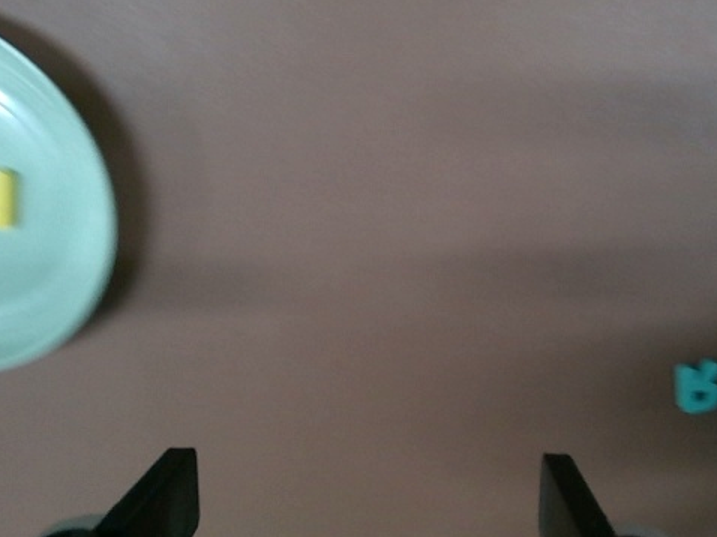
side shift to align with the green plate @ [23, 284] (inches; use signs: + is right): -8.3
the green plate @ [23, 284] along-axis distance ahead of gripper (inches): 6.8
